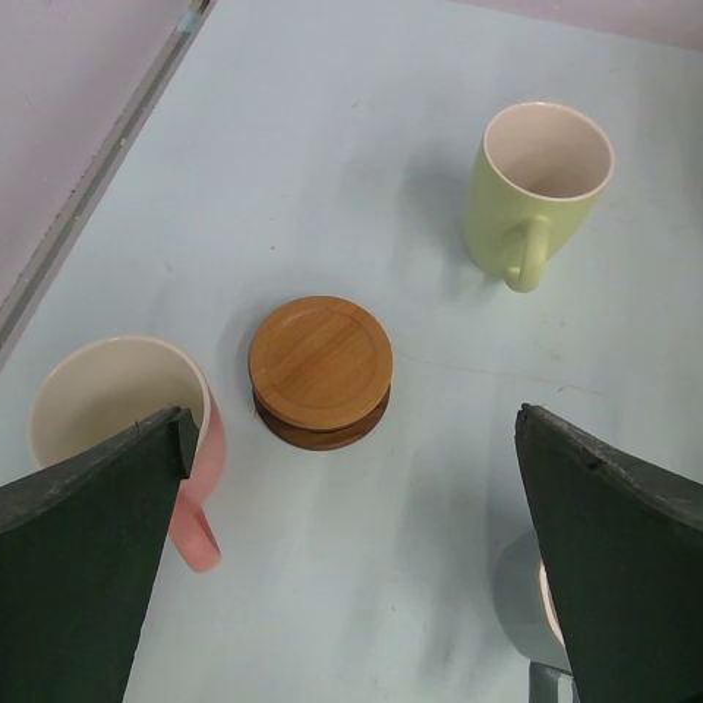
If the next step is backing off from the yellow-green mug located at (545, 164), which way, right or left in the camera image, should the gripper head?
left
When swapping the pink mug located at (114, 381) and the yellow-green mug located at (545, 164), which object travels toward the left of the frame: the pink mug located at (114, 381) or the yellow-green mug located at (545, 164)?
the yellow-green mug
